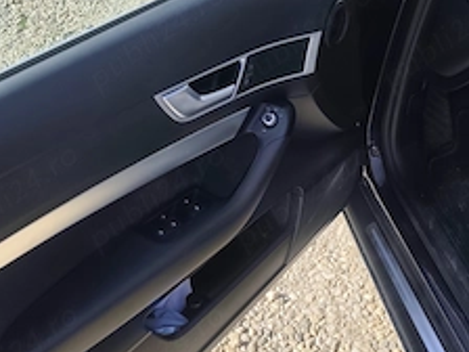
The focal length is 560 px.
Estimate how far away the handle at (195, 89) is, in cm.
69.8
